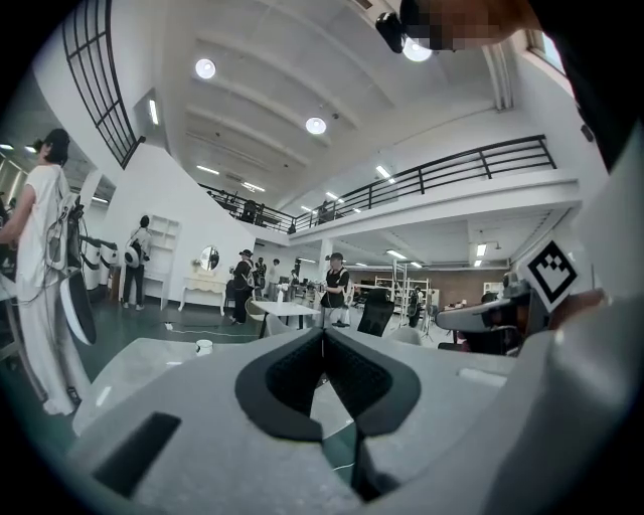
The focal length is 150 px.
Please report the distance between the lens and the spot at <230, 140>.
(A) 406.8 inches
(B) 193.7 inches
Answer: B
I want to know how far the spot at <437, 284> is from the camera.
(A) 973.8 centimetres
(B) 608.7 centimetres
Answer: B
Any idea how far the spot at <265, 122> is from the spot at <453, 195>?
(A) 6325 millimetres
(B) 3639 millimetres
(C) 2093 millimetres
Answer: A
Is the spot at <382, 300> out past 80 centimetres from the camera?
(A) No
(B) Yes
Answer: B
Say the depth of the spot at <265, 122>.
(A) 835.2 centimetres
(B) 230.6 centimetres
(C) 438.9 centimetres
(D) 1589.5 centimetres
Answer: C
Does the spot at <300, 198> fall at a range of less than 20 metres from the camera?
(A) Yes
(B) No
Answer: A
